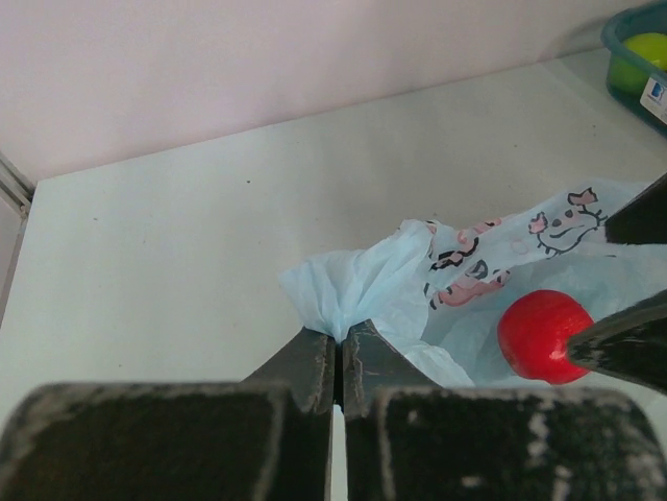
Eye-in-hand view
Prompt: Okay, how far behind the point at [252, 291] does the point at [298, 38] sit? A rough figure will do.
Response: Around 9cm

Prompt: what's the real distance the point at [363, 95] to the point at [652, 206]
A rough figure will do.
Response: Around 53cm

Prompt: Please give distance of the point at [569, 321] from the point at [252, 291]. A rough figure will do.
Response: Around 32cm

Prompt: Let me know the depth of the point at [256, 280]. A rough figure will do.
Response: Around 51cm

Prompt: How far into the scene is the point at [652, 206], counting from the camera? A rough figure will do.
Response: Around 21cm

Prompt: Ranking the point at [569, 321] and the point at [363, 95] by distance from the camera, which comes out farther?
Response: The point at [363, 95]

